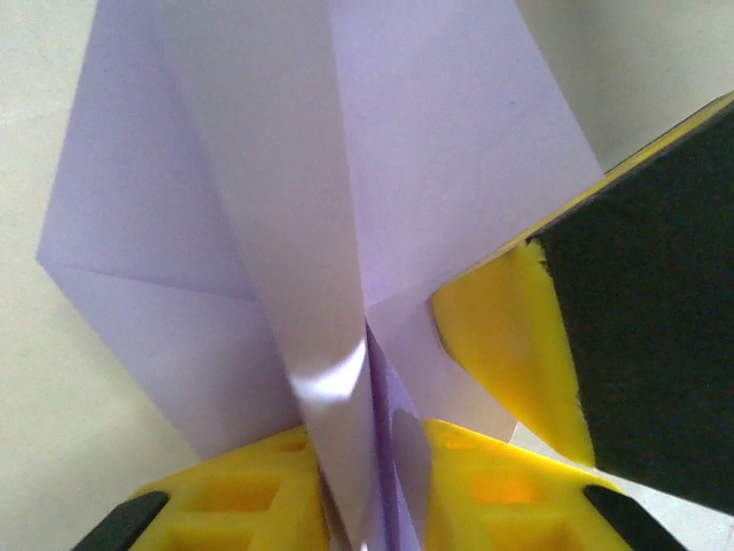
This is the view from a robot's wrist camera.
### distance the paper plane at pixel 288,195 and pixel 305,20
Going straight from the paper plane at pixel 288,195 to pixel 305,20 covers 1.4 inches.

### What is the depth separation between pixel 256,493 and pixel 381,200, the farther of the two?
Relative to pixel 256,493, pixel 381,200 is further back by 1.1 inches.

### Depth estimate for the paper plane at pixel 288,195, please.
The depth at the paper plane at pixel 288,195 is 3.6 inches.

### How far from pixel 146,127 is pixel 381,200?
The vector from pixel 381,200 to pixel 146,127 has a length of 1.9 inches.

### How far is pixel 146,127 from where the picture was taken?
The z-distance from the camera to pixel 146,127 is 3.2 inches.

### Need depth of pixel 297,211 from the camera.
The z-distance from the camera to pixel 297,211 is 3.6 inches.

